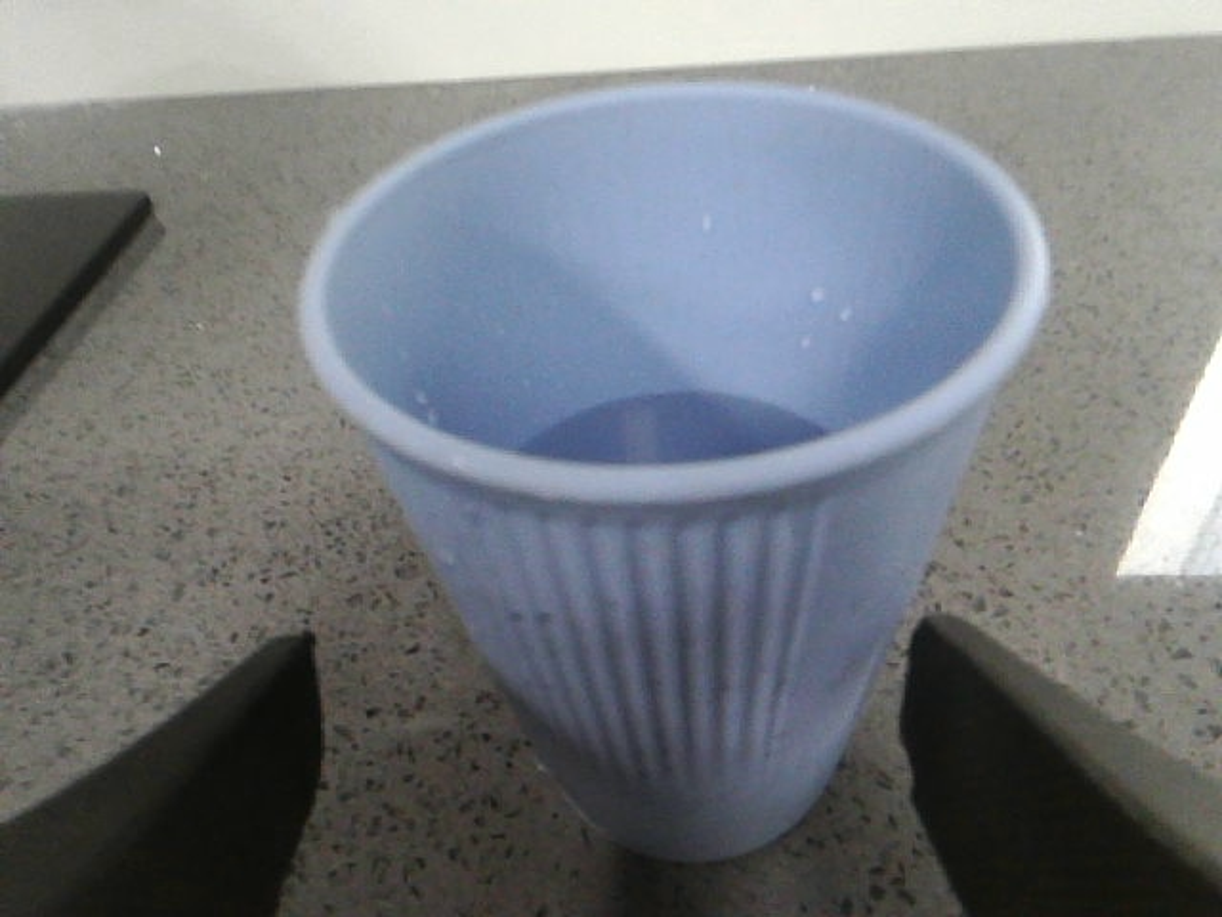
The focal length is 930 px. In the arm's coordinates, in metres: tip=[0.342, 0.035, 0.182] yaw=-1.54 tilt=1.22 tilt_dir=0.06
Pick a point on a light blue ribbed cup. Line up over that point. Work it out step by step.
Light blue ribbed cup: at (816, 256)
Going straight down, the gripper lands at: (633, 745)
Error right in the image ≈ 0.033 m
Error up in the image ≈ 0.053 m
Image right, in the arm's axes = (cos(yaw), sin(yaw)) = (cos(-1.54), sin(-1.54)) = (0.031, -1.000)
Image up, in the arm's axes = (-sin(yaw), cos(yaw)) = (1.000, 0.031)
Move = error right × image right + error up × image up = 0.033 × (0.031, -1.000) + 0.053 × (1.000, 0.031) = (0.054, -0.031) m
New position = tip + move = (0.342, 0.035) + (0.054, -0.031) = (0.396, 0.004) m
Length of the move = √(0.054² + (-0.031)²) = 0.062 m
Lined up before the move (within 0.02 m)? 0.062 ≥ 0.02, so no
